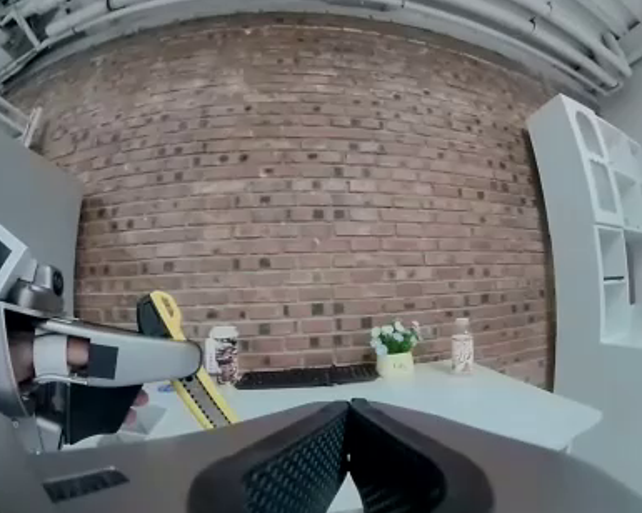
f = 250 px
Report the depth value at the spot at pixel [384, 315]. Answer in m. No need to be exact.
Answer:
About 0.88 metres.
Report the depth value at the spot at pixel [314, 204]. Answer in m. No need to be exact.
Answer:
About 0.93 metres.
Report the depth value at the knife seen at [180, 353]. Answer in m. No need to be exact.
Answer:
About 0.15 metres.
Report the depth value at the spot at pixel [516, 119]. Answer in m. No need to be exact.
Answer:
About 1.07 metres.
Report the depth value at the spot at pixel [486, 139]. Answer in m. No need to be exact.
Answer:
About 1.03 metres.
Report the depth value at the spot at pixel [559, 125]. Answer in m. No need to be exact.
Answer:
About 0.80 metres.
